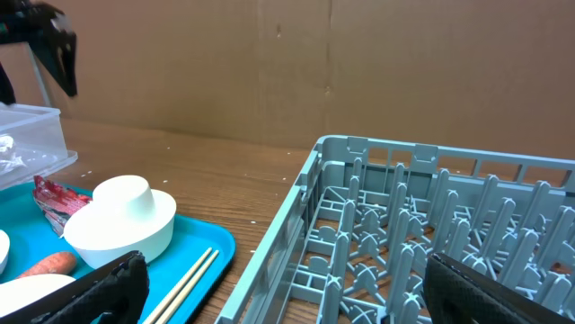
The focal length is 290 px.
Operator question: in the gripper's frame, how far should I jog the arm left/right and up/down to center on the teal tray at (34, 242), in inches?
The gripper should go 12.8 in to the left and 7.1 in down.
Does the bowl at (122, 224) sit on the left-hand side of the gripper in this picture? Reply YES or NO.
YES
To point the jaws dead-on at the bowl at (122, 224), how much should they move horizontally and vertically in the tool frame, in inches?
The in-plane displacement from the gripper axis to the bowl at (122, 224) amounts to 7.1 in to the left and 4.9 in down.
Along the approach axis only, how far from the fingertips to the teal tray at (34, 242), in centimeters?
22.1 cm ahead.
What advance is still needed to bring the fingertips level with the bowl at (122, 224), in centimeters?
Roughly 18.8 cm.
